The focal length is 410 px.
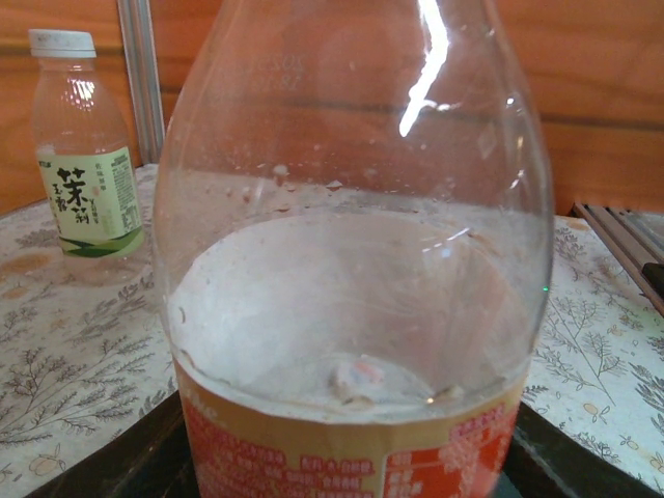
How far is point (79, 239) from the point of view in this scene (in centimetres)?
33.4

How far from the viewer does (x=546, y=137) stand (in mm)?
587

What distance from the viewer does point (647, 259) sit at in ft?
1.474

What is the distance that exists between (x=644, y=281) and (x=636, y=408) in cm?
20.2

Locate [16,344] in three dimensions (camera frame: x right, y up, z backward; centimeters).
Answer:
(-22.5, -6.9, -28.4)

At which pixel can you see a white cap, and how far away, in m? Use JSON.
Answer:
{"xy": [62, 45], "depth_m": 0.286}

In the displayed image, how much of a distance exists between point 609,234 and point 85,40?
0.599 m

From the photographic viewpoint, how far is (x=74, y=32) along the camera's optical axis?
11.48 inches

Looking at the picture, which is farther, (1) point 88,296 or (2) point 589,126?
(2) point 589,126

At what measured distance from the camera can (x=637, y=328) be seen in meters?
0.339

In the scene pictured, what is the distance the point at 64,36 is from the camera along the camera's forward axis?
11.26 inches

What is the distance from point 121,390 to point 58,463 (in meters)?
0.051

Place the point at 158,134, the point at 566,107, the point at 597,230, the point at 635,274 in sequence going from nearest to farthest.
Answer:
the point at 635,274
the point at 597,230
the point at 566,107
the point at 158,134

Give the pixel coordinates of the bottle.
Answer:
[353,260]

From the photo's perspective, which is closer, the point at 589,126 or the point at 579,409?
the point at 579,409

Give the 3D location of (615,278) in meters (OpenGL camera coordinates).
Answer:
(0.294, -0.032, -0.416)

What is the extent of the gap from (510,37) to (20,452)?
653 mm

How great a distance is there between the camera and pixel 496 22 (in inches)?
20.81

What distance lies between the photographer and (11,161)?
1.725 feet
